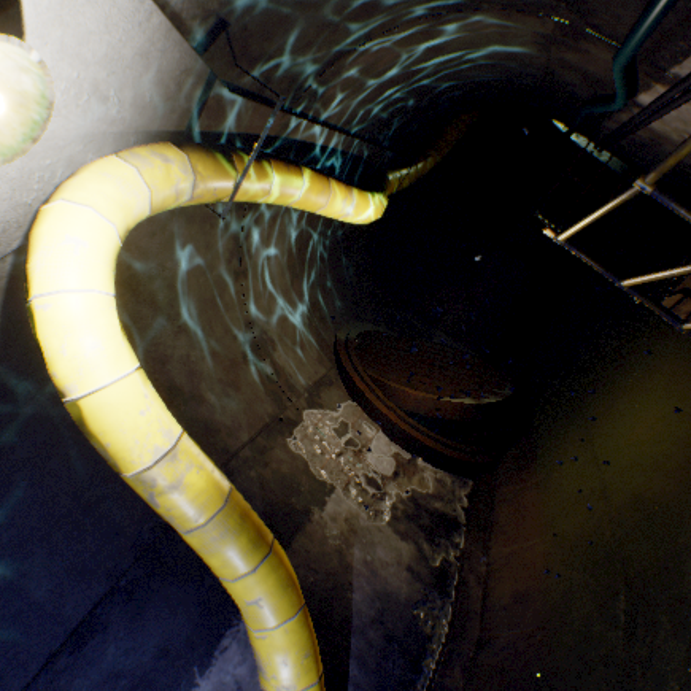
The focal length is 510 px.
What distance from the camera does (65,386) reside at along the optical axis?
261 centimetres

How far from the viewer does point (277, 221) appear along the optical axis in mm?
6218

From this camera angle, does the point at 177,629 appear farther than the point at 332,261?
No

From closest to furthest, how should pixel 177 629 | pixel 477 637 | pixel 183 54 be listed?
pixel 183 54, pixel 177 629, pixel 477 637

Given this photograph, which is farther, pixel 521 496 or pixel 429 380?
pixel 429 380

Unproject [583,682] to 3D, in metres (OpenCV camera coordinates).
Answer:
(1.68, 2.39, 3.51)

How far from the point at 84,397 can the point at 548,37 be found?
478 centimetres

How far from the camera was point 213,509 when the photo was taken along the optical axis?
2961 millimetres

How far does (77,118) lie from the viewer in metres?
2.80

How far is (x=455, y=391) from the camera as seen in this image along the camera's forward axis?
7295 mm

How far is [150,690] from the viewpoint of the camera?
11.8ft

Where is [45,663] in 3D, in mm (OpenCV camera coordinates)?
(-2119, 2249, 3512)

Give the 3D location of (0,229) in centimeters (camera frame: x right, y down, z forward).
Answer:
(-191, -63, 284)

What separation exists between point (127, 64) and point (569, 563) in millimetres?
5173

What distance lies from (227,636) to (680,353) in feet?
18.7

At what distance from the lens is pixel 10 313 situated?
3283 millimetres

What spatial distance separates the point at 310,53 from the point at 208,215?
164 cm

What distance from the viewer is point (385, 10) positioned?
4.10 m

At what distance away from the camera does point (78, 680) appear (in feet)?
11.6

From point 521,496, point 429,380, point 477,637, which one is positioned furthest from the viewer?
point 429,380

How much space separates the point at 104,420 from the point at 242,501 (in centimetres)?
100

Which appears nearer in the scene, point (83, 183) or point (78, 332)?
point (78, 332)

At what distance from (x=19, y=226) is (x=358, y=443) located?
420 cm
